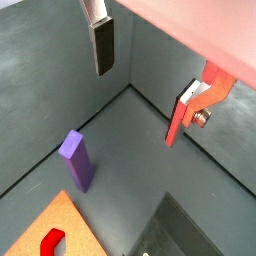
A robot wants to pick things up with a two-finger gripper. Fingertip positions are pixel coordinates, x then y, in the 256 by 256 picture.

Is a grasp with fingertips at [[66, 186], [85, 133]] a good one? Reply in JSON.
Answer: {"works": true}

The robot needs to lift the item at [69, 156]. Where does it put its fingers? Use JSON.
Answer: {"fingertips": [[57, 165], [95, 149]]}

